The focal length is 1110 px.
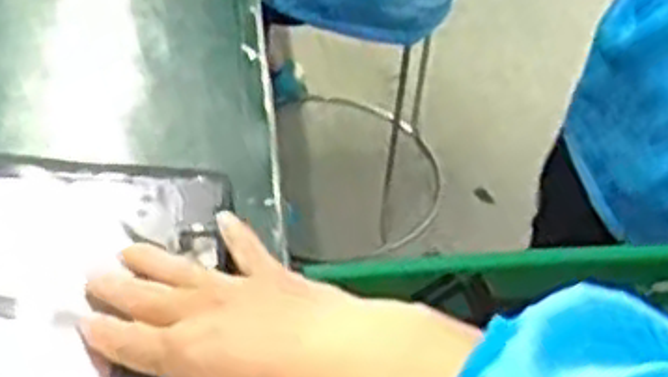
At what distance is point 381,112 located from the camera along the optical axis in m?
1.61

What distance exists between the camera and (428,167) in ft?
5.17

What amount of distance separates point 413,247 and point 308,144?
0.781ft

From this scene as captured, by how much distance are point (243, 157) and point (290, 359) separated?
0.740 ft

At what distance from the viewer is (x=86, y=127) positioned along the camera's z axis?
0.64 metres

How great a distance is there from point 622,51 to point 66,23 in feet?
1.29

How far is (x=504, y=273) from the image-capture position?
0.76 metres

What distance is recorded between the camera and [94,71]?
668 millimetres

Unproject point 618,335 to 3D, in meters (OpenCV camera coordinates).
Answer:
(0.096, 0.050, 0.391)

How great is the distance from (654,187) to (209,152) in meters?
0.33

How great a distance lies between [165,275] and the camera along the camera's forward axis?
47.8 centimetres

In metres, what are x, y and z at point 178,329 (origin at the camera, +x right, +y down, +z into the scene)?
(-0.062, 0.056, 0.435)

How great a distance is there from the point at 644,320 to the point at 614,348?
2.0 cm

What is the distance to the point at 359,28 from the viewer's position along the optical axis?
3.885 ft

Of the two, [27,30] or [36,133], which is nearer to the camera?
[36,133]

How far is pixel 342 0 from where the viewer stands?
114.4 centimetres

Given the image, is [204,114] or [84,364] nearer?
[84,364]

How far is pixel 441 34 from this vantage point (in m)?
1.79

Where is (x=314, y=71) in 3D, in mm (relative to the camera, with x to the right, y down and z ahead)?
(-30, -176, 1673)

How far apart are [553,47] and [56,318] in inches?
54.43

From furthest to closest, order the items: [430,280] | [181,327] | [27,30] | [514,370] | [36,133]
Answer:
[430,280] → [27,30] → [36,133] → [181,327] → [514,370]

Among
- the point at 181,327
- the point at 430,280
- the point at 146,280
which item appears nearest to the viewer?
the point at 181,327
